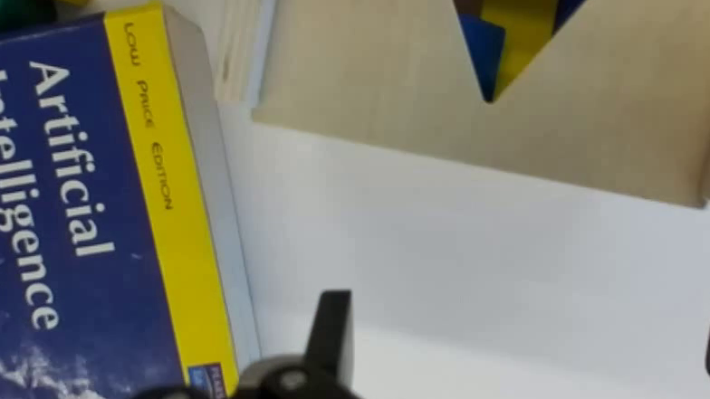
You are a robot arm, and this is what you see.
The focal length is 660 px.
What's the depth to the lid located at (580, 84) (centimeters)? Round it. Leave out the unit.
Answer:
18
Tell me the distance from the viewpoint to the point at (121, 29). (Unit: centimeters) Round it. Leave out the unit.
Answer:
28
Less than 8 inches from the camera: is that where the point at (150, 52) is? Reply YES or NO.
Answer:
NO
